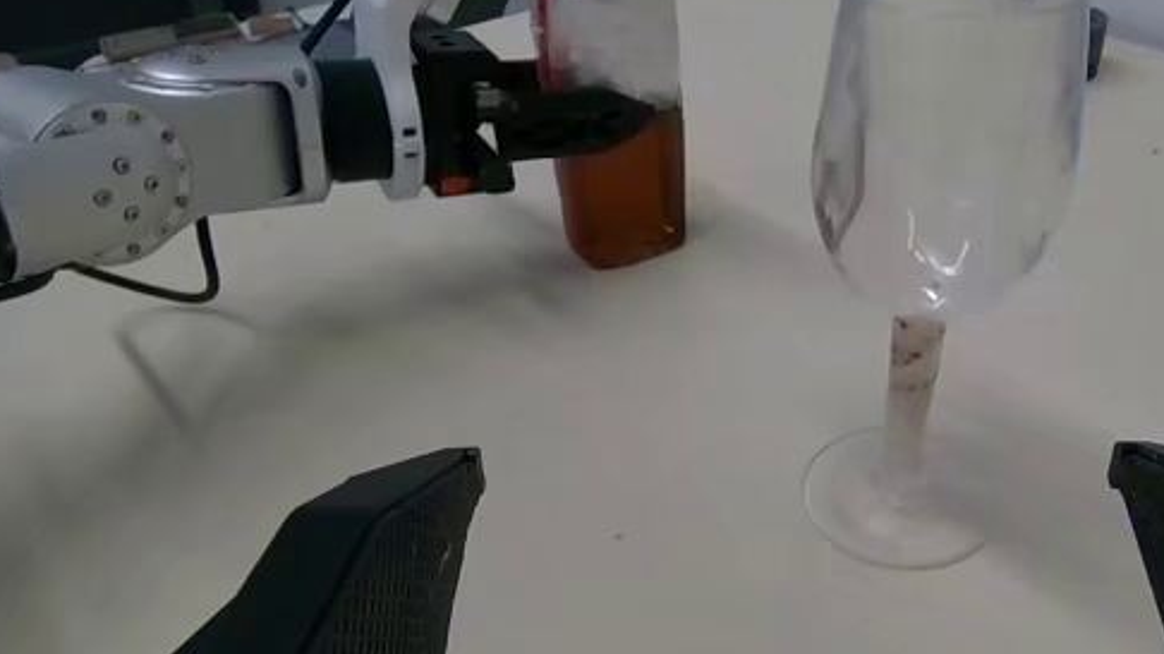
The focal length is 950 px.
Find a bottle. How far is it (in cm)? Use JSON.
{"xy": [607, 17], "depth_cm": 37.3}
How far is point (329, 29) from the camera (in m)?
0.367
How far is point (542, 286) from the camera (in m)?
0.429
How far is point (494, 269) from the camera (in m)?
0.441
